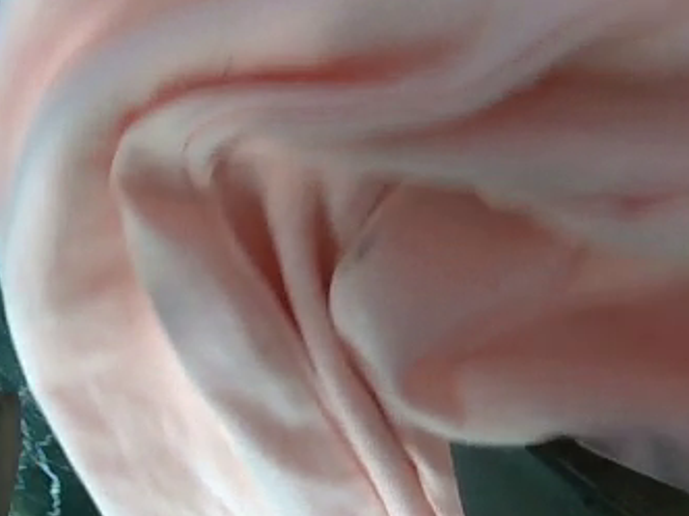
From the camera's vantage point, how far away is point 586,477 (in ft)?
0.332

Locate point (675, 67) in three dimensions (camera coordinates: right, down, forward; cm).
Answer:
(4.0, -2.3, 10.7)

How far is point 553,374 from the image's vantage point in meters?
0.120

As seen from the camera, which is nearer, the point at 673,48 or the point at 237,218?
the point at 673,48

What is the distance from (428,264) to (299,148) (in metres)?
0.026

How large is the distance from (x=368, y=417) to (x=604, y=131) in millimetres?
59

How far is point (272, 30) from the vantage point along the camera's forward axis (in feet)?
0.382

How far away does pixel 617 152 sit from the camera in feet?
0.366

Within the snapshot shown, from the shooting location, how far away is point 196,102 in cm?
12.3

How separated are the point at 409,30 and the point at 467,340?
46mm

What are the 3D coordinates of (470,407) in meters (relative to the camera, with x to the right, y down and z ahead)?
(0.019, 0.023, 0.126)

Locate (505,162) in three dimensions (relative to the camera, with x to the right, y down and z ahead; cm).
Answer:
(2.2, -1.3, 11.5)

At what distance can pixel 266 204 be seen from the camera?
0.426 feet

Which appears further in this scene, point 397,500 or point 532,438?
point 397,500

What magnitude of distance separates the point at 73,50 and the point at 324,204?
4.8cm

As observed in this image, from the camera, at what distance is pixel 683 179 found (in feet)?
0.365

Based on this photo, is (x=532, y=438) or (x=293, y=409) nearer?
(x=532, y=438)

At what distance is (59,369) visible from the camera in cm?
15.6

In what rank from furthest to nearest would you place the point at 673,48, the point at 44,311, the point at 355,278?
the point at 44,311 > the point at 355,278 > the point at 673,48

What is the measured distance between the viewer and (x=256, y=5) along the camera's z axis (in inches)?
4.59

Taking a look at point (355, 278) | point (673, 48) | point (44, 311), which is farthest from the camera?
point (44, 311)

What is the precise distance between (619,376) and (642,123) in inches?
1.37

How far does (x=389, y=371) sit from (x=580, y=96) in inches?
1.93
